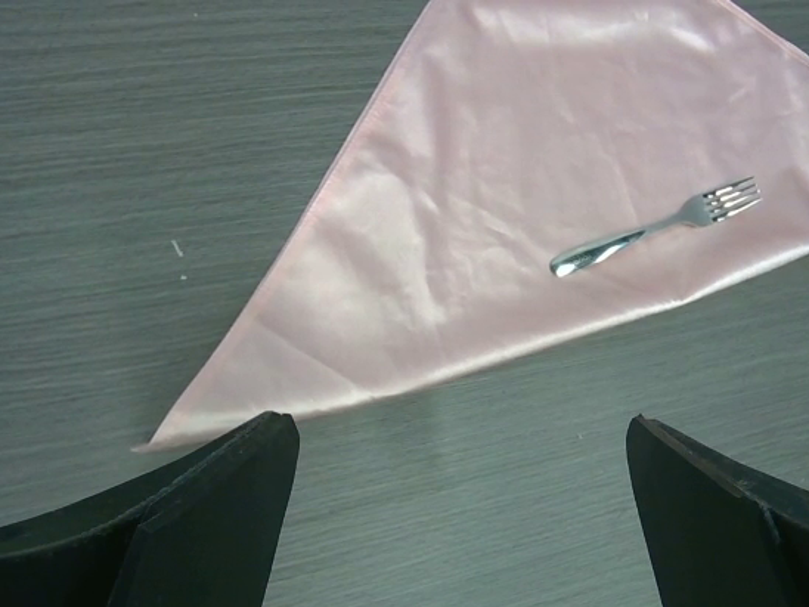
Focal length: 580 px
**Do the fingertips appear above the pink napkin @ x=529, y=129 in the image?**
no

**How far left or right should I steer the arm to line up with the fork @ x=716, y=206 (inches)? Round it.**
right: 7 in

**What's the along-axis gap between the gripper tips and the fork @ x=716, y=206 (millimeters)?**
about 268 mm

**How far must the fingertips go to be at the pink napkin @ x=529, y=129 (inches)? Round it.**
about 12 in

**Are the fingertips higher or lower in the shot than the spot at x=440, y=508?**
higher

